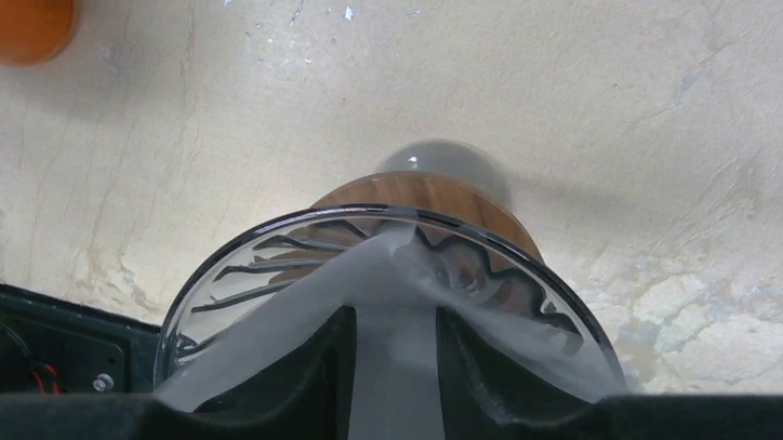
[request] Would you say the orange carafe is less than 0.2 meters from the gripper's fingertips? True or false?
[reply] False.
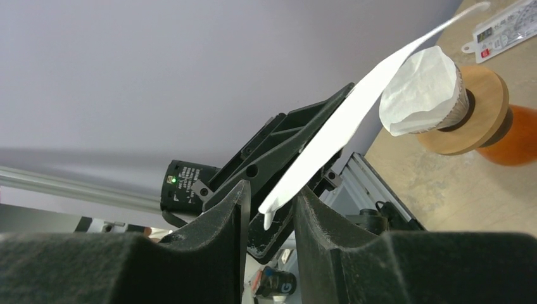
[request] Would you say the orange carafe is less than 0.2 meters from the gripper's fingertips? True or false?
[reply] False.
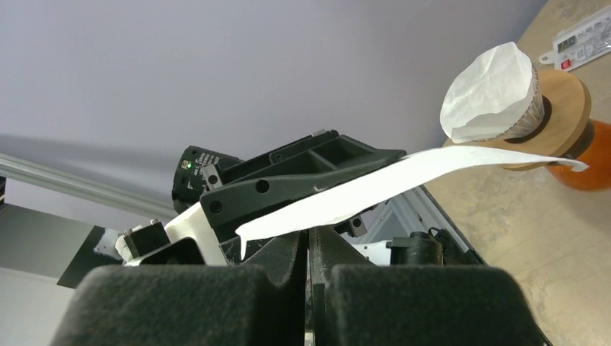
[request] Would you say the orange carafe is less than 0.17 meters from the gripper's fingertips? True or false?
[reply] False.
